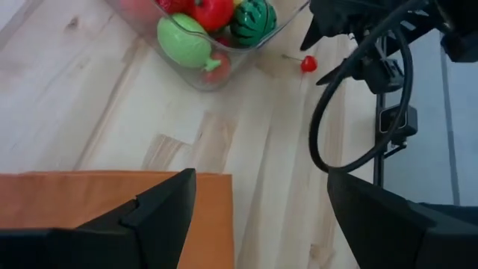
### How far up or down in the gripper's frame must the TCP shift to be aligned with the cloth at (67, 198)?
7.1 cm down

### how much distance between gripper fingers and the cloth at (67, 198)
20.1 cm

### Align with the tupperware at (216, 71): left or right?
Left

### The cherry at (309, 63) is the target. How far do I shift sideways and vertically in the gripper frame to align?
9.2 cm right, then 3.5 cm up

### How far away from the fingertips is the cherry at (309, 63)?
29.9 cm

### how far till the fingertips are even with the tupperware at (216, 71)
20.2 cm

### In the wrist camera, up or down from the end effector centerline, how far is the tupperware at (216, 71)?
3.0 cm up

